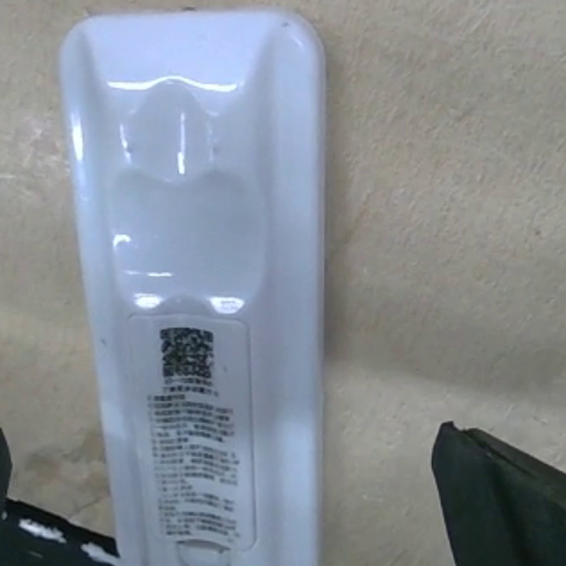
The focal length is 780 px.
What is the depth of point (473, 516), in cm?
12.8
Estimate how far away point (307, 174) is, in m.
0.14
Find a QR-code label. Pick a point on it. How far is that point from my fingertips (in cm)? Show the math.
Where the fingertips would meet: at (222, 437), depth ≈ 14.8 cm
QR-code label: at (194, 387), depth ≈ 15.8 cm
Ahead = object depth - fingertip depth = 15.8 - 14.8 = 1.0 cm
Right of the fingertips ≈ -0.6 cm
Down from the fingertips ≈ -0.8 cm
Distance = √(ahead² + right² + down²) = √(1.0² + (-0.6)² + (-0.8)²) = 1.4 cm
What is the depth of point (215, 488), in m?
0.17
